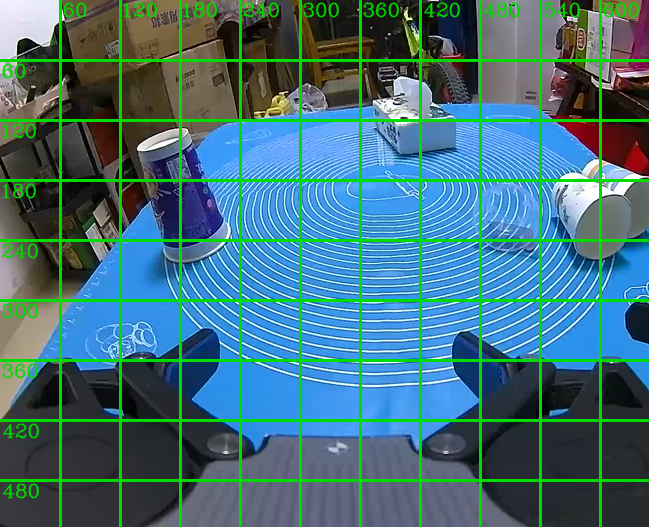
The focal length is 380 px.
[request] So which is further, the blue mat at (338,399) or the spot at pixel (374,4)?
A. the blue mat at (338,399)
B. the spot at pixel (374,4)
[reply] B
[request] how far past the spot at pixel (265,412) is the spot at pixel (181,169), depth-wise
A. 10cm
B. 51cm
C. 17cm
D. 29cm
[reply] A
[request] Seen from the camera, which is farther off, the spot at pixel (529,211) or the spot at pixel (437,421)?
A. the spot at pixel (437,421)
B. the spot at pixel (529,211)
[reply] B
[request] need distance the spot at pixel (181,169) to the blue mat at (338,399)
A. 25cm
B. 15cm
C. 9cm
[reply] A
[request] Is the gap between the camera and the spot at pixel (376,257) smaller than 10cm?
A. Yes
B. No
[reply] B
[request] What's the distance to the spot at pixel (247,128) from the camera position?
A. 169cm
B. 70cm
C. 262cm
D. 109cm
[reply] B
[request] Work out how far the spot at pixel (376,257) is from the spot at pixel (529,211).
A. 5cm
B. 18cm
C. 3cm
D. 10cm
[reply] B
